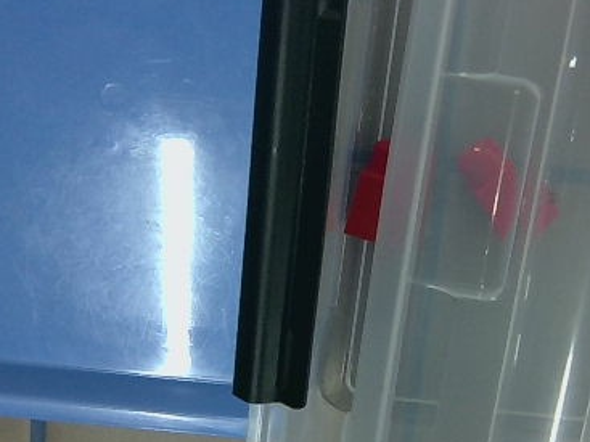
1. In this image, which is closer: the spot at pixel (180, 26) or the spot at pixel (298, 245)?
the spot at pixel (298, 245)
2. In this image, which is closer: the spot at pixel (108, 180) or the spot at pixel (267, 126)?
the spot at pixel (267, 126)
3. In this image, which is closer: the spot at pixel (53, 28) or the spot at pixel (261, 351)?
the spot at pixel (261, 351)
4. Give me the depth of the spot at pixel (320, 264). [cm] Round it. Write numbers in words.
twenty-seven centimetres
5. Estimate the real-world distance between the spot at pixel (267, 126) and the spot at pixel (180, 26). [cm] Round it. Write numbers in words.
nineteen centimetres
